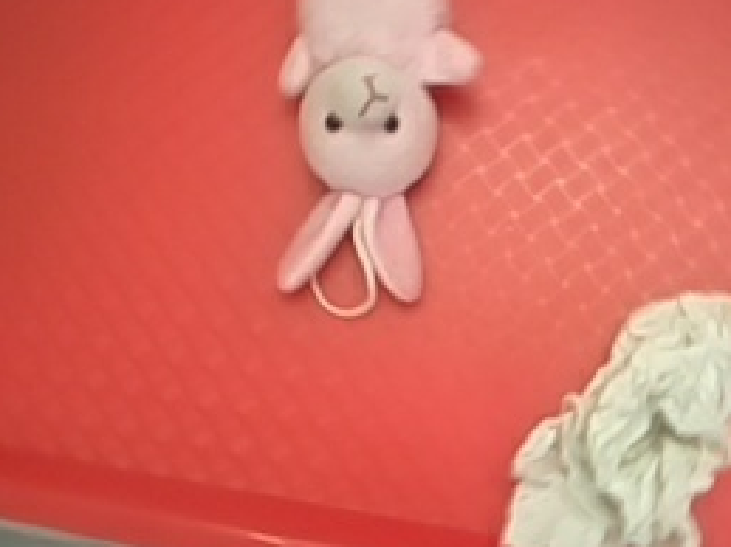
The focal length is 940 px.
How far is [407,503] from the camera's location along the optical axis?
26.4 cm

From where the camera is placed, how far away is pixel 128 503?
26.9cm

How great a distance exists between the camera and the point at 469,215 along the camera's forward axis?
0.272 m

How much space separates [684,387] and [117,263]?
0.550 ft

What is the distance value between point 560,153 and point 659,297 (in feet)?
0.168

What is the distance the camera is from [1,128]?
301 millimetres

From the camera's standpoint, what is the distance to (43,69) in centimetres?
30.2

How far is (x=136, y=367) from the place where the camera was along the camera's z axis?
28.3 cm

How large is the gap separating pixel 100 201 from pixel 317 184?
6.5cm

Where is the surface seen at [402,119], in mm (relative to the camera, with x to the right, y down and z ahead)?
(9, -41, 251)

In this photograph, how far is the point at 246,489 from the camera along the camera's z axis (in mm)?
272

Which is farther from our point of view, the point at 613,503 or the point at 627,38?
the point at 627,38

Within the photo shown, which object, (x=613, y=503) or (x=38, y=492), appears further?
(x=38, y=492)

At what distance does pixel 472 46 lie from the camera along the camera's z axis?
28.0 cm

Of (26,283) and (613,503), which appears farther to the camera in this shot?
(26,283)

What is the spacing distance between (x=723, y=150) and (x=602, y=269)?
0.051 meters

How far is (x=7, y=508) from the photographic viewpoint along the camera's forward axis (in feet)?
0.905

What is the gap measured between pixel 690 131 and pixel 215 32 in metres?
0.145

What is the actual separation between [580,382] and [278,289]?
0.091 meters

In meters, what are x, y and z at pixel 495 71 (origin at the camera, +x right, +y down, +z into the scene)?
(0.038, -0.060, 0.277)

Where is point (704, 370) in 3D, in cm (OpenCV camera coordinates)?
(8.5, 2.5, 22.7)
